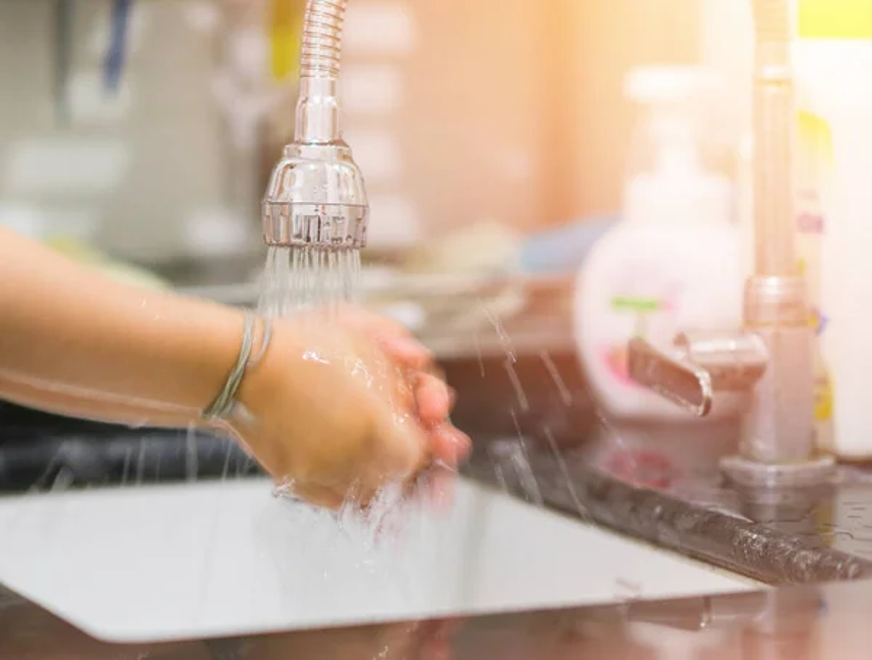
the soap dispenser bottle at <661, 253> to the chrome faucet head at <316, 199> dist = 37.1 cm
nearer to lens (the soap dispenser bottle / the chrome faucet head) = the chrome faucet head
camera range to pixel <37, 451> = 117.5 cm
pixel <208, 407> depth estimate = 85.3 cm
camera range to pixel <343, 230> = 87.7 cm
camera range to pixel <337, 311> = 91.1 cm
